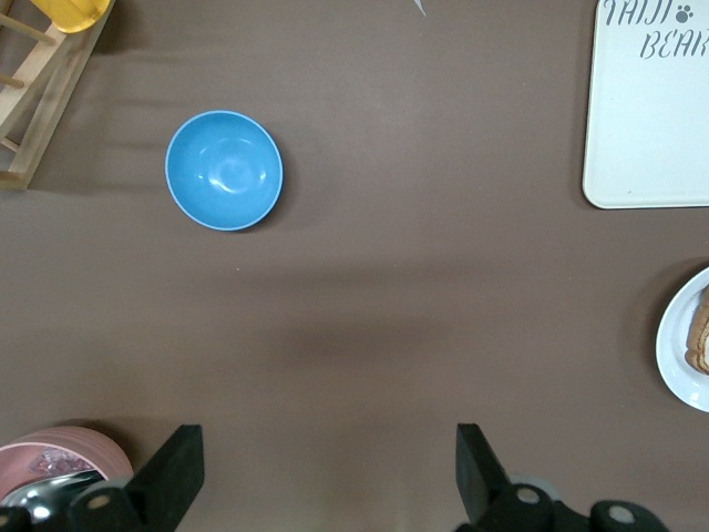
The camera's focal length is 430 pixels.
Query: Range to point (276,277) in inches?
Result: 22 in
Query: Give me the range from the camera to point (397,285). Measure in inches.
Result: 22 in
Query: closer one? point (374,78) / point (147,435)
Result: point (374,78)
